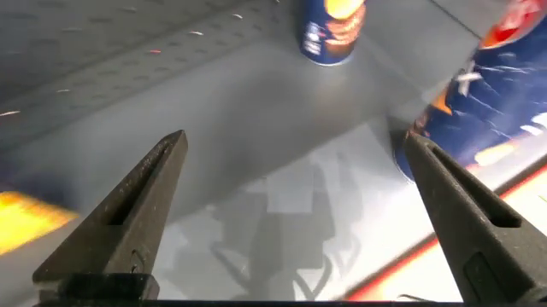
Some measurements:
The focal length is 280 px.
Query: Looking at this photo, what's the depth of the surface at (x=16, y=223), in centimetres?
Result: about 21.7 cm
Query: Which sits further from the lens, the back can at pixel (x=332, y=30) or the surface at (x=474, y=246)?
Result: the back can at pixel (x=332, y=30)
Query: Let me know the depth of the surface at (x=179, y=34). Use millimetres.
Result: about 294 mm
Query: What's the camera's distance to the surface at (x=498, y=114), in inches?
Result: about 6.0 in
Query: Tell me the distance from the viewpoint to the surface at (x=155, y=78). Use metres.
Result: about 0.308 m
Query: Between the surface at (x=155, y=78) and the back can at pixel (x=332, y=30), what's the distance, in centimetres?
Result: about 19.7 cm
